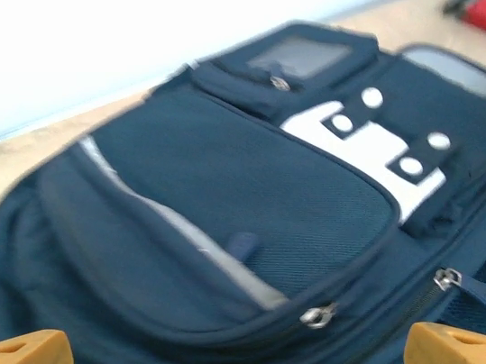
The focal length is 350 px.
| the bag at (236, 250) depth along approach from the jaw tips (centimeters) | 8.6 |
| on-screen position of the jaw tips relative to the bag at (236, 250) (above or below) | below |
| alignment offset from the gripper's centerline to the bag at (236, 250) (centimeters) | right 0.1, then down 2.5 |
